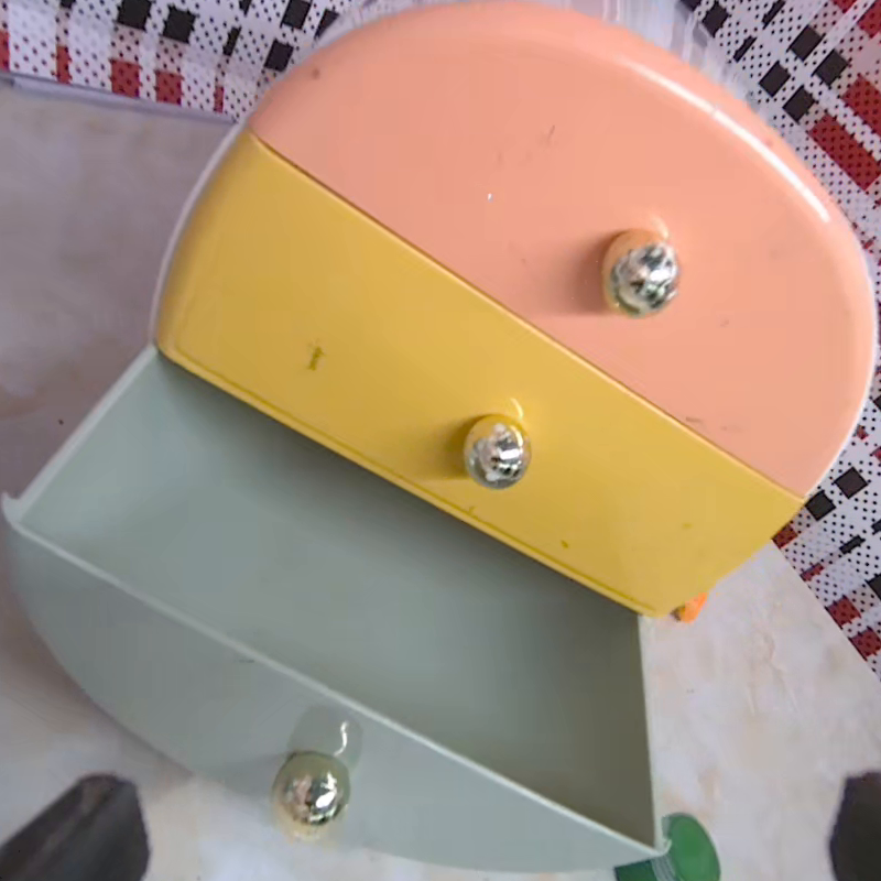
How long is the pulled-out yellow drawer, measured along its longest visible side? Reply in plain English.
around 9 inches
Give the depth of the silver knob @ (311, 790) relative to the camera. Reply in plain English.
Depth: 9 inches.
